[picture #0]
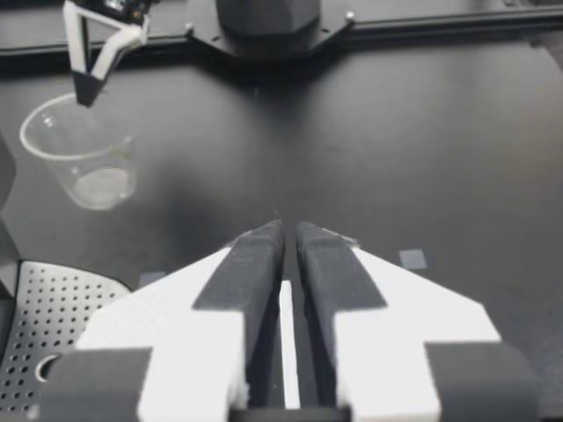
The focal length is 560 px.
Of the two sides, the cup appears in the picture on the left.
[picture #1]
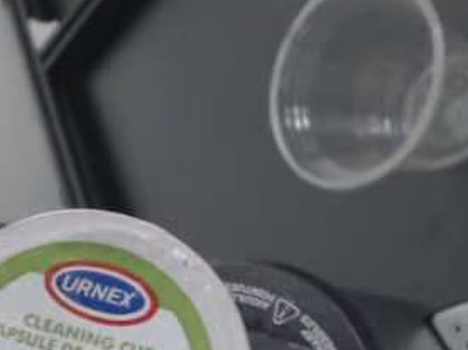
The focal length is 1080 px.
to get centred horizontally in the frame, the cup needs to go left.
